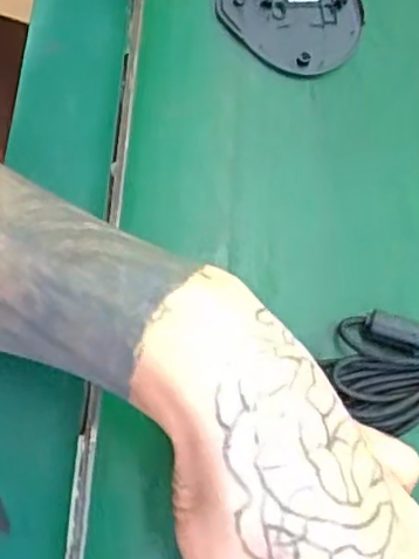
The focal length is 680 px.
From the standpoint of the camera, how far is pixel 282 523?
0.658 ft

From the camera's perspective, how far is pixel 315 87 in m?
0.348

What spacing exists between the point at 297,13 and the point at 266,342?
0.220 meters

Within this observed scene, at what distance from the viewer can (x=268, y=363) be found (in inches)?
8.19

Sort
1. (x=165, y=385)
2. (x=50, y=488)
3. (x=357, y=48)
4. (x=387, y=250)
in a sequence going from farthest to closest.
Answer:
1. (x=357, y=48)
2. (x=387, y=250)
3. (x=50, y=488)
4. (x=165, y=385)

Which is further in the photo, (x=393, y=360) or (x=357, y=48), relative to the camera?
(x=357, y=48)

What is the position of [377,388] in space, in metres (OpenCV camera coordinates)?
(0.066, 0.043, 0.296)

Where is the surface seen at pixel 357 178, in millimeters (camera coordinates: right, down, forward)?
(70, -49, 334)

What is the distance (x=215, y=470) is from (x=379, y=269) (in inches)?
5.91

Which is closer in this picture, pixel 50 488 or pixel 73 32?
pixel 50 488

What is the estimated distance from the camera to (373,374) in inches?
11.70

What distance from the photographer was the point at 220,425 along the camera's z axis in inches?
7.83

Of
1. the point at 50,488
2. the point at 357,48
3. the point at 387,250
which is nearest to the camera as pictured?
the point at 50,488

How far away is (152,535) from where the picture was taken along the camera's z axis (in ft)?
0.965

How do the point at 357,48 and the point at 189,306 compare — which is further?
the point at 357,48

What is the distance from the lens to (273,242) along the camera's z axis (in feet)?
1.054

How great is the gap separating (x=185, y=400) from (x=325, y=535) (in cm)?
5.3

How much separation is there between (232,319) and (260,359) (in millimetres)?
14

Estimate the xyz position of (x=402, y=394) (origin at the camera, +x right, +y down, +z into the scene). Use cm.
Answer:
(7.6, 4.5, 29.6)

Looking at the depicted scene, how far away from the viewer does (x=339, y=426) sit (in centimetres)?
22.0

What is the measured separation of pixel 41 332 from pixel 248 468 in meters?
0.074

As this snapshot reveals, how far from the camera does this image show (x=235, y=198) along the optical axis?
0.329 metres

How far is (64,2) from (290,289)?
0.606 ft
